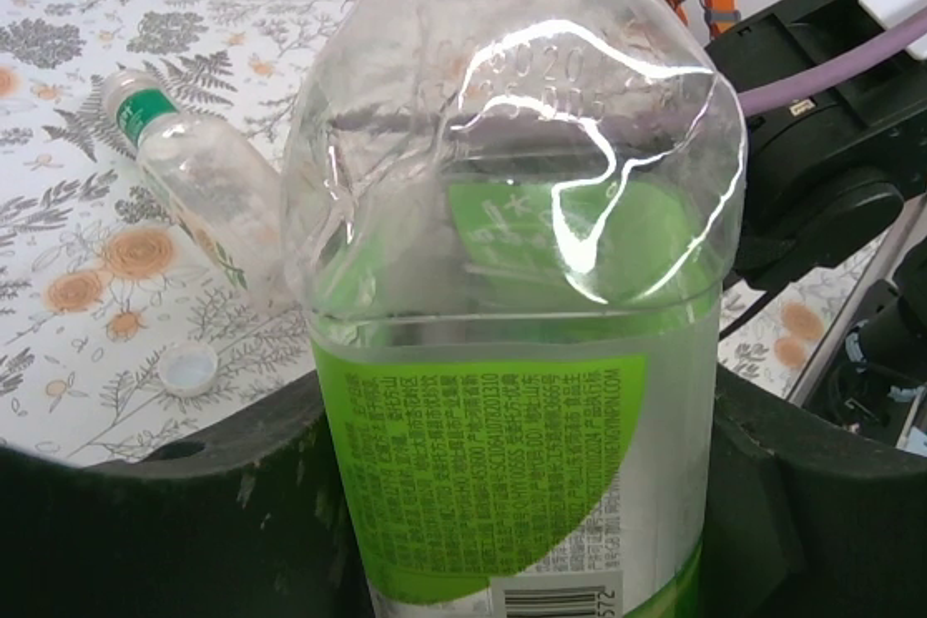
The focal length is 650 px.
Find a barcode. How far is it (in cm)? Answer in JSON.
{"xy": [549, 615], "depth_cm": 8.0}
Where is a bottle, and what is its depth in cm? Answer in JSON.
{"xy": [499, 180], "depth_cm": 6.7}
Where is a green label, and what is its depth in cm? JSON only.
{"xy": [474, 479], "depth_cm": 7.3}
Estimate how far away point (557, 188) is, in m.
0.067
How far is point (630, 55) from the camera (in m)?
0.074
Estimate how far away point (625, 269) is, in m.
0.067
